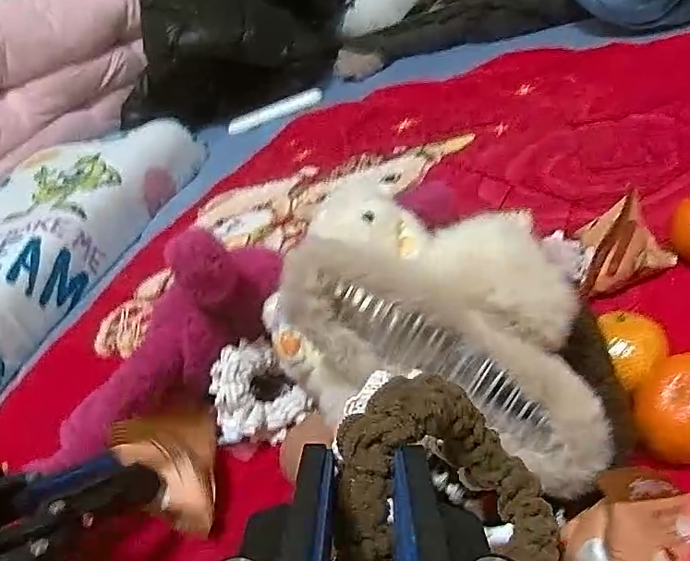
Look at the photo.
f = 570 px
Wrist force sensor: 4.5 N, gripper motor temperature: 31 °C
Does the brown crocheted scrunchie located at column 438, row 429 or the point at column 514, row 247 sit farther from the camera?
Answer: The point at column 514, row 247
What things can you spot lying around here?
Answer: Plush toys, scrunchies, a fluffy hair clip, oranges, shiny wrapped items, a pillow, puffy jackets
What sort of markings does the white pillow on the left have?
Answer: It has printed lettering and a green cartoon-like drawing on it.
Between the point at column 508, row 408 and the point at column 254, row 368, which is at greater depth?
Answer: The point at column 254, row 368
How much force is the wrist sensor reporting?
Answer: The wrist force sensor reads 4.5 N.
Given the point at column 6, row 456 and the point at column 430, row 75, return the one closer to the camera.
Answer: The point at column 6, row 456
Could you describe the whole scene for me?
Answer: A robot gripper reaches over a red patterned blanket with a pile of soft toys, scrunchies and a fluffy claw-like hair clip. Orange citrus fruit and shiny copper-coloured wrapped items lie around the pile. Puffy clothing and a printed pillow are at the back and left.
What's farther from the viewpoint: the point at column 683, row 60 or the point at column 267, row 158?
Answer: The point at column 267, row 158
